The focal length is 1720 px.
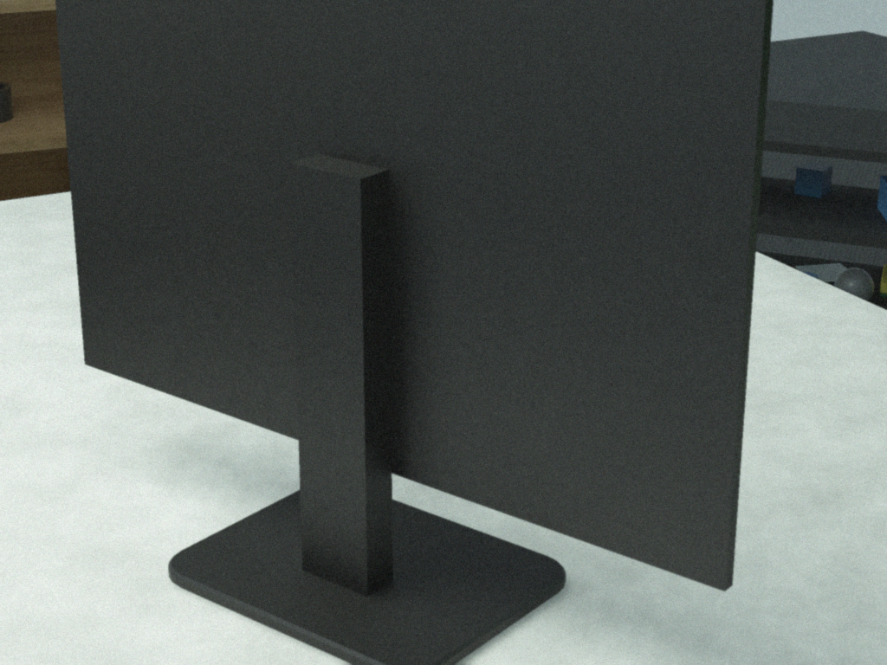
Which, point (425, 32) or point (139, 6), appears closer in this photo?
point (425, 32)

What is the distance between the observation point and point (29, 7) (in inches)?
96.54

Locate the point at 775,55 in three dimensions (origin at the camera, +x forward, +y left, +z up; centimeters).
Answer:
(702.4, -135.9, 113.2)

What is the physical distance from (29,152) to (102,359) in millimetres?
1677

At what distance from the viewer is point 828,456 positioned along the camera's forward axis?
128.4 centimetres

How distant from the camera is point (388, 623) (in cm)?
104.0

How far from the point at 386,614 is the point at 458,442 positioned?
119mm

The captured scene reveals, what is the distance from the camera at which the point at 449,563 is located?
111.0 cm

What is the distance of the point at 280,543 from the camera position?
3.724 ft

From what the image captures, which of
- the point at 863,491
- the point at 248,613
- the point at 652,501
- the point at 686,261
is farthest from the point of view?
the point at 863,491

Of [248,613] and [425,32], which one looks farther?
[248,613]

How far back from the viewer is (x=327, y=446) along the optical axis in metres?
1.053

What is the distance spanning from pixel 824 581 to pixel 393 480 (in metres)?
0.318

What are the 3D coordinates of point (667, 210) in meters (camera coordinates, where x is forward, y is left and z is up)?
(0.881, -0.115, 0.062)

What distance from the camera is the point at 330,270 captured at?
3.307ft

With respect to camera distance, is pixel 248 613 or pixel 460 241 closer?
pixel 460 241

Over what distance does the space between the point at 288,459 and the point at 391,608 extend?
0.817ft

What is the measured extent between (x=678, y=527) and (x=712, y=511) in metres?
0.026

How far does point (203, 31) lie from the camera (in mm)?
1055

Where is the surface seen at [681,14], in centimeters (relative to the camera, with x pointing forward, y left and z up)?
(84.3, -11.7, 15.6)

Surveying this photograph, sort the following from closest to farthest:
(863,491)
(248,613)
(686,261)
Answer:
(686,261) → (248,613) → (863,491)

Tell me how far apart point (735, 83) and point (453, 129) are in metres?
0.181

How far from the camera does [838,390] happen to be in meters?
1.401
